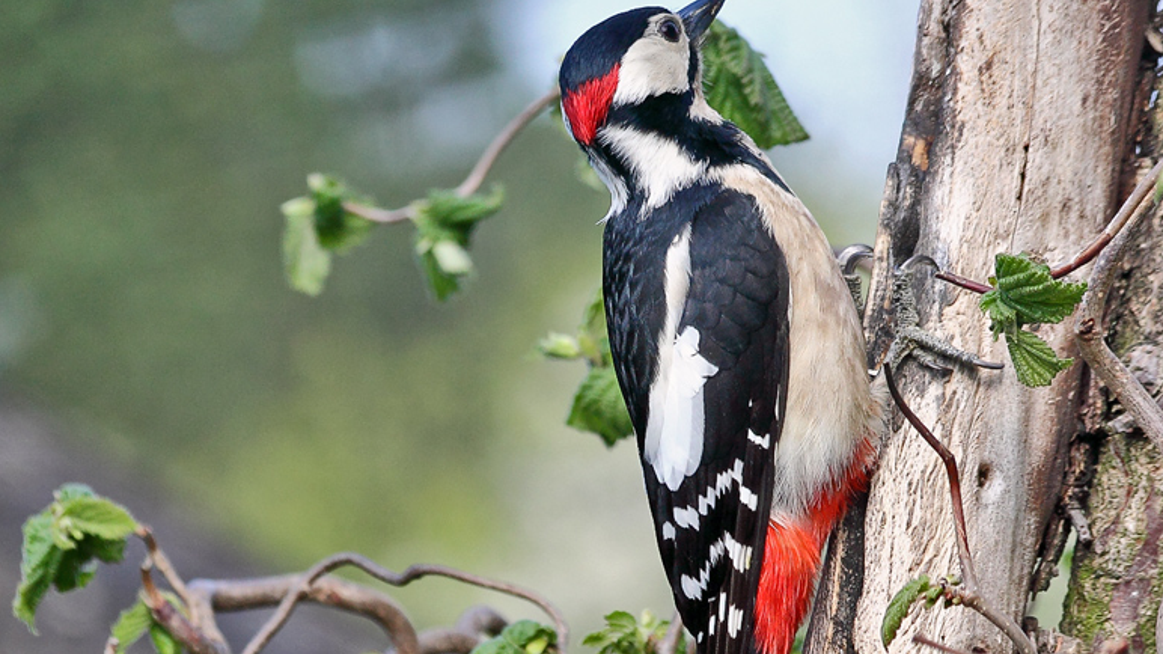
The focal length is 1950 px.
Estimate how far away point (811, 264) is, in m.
0.503
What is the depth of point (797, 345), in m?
0.502
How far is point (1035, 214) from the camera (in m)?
0.423
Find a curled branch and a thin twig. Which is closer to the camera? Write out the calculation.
Curled branch: at (475, 172), depth ≈ 50.4 cm
Thin twig: at (993, 614), depth ≈ 36.9 cm
Compare the depths: 36.9 < 50.4
Answer: thin twig
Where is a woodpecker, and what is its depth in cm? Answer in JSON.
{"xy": [725, 383], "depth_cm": 50.4}
